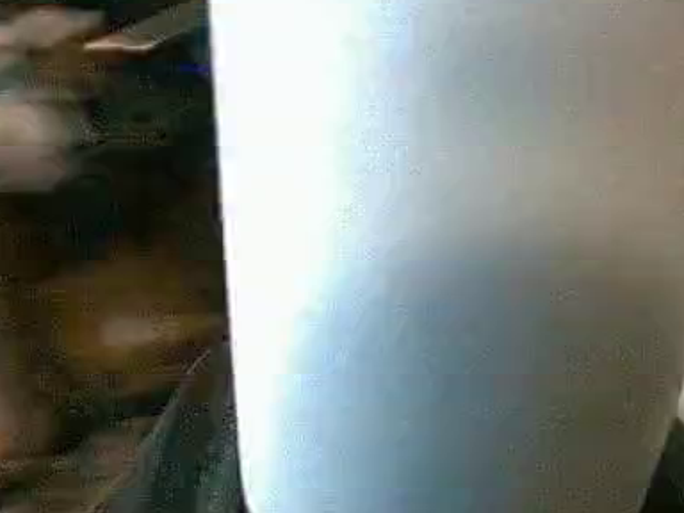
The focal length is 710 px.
Please report the distance between the lens and the tube at (476, 248). Tell me briefly.
From the viewpoint of this photo, the tube at (476, 248) is 5.4cm away.
Please report the distance between the lens and the point at (114, 508). Tell me briefly.
From the viewpoint of this photo, the point at (114, 508) is 6.7cm away.
Please report the distance between the lens and the point at (576, 150). Tell me briefly.
From the viewpoint of this photo, the point at (576, 150) is 5.1cm away.
